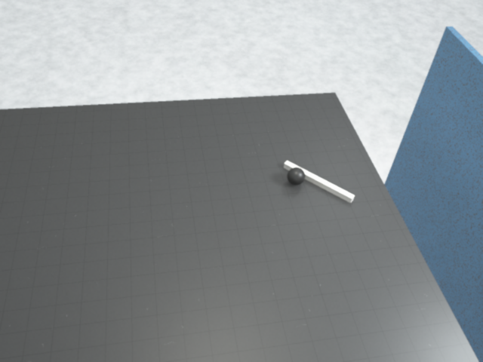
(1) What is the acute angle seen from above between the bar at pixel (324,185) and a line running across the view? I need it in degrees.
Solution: Roughly 36 deg.
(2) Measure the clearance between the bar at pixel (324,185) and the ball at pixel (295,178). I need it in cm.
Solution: Roughly 0.6 cm.
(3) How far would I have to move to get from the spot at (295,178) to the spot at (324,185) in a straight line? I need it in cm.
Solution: Roughly 7.6 cm.
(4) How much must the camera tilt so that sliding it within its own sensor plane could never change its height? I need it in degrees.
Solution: Roughly 45 deg.
